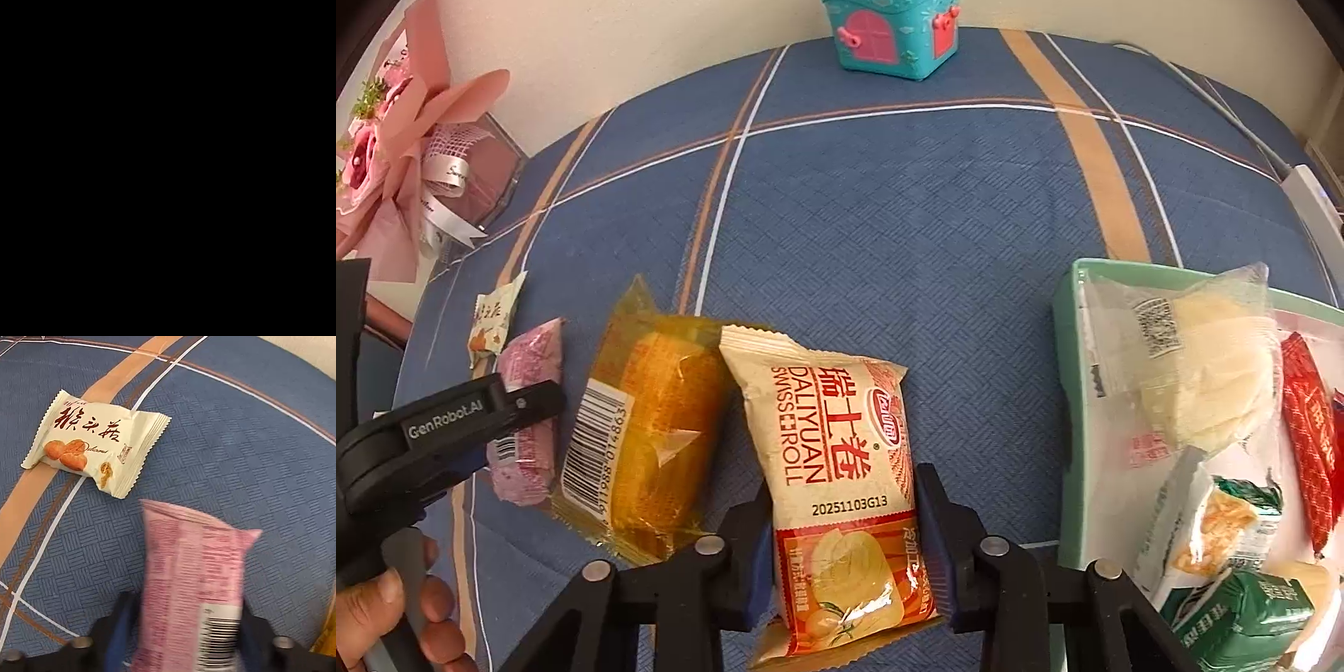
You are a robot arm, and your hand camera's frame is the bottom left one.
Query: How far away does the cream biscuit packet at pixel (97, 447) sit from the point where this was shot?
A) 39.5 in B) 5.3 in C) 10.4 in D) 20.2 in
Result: B) 5.3 in
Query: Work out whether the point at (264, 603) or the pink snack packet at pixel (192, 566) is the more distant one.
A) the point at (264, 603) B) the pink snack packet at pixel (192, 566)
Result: A) the point at (264, 603)
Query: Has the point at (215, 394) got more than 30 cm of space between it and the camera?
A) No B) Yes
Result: A) No
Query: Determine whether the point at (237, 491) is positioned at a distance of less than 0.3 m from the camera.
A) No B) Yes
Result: B) Yes
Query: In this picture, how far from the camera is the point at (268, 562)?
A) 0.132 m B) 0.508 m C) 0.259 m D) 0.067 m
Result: A) 0.132 m
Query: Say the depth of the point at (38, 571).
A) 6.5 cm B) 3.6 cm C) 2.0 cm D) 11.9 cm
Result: D) 11.9 cm
